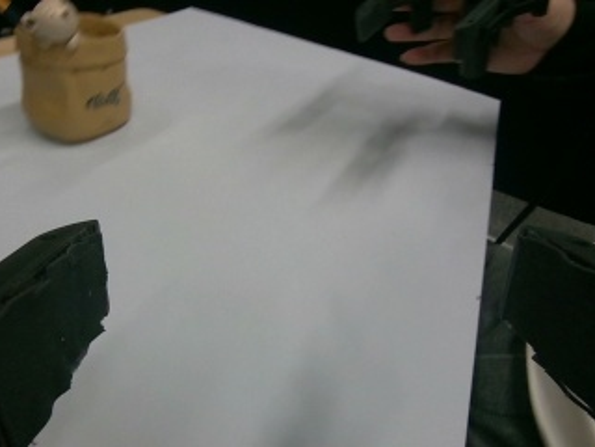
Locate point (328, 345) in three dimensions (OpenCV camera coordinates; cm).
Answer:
(1.5, 6.3, 21.1)

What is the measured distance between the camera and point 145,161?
0.304m

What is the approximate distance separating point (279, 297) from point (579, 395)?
0.165 m

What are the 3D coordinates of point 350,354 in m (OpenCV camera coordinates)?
(0.027, 0.067, 0.210)

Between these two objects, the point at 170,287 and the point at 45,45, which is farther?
the point at 45,45

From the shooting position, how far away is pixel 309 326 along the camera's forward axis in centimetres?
21.7

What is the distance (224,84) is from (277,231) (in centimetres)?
24.5

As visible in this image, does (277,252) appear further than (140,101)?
No

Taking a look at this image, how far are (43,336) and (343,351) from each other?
0.550ft

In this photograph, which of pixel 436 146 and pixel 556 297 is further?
pixel 436 146

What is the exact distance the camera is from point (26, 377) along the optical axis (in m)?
0.058

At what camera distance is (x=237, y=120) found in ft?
1.263

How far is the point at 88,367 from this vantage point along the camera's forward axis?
17.4 centimetres

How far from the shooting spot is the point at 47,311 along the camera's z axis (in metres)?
0.064

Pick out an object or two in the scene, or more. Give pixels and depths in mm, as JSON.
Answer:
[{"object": "pouch", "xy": [75, 79], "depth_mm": 275}]

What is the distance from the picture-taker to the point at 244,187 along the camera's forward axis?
0.992ft

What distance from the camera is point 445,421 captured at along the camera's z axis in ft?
0.631

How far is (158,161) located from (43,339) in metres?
0.263
